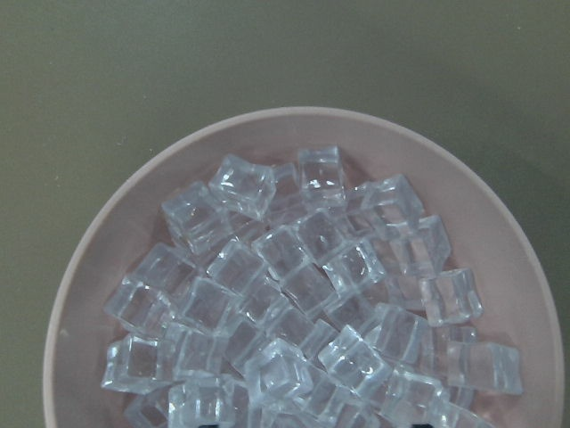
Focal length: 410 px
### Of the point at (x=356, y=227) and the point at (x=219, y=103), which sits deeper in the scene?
The point at (x=219, y=103)

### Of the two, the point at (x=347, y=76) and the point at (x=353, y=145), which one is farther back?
The point at (x=347, y=76)

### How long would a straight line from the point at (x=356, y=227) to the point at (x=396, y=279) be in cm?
3.5 centimeters

